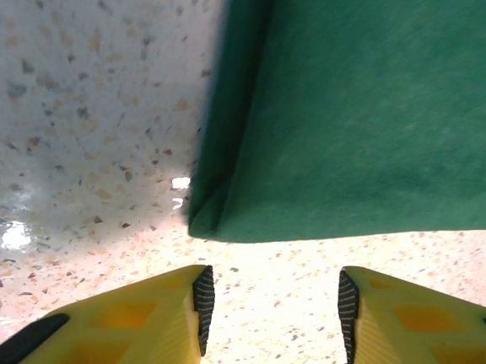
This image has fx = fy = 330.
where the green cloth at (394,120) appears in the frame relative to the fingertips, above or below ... Above.
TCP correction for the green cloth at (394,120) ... 46 millimetres to the right / 29 millimetres up.
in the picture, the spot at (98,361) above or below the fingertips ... Below.
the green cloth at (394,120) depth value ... 127 millimetres.
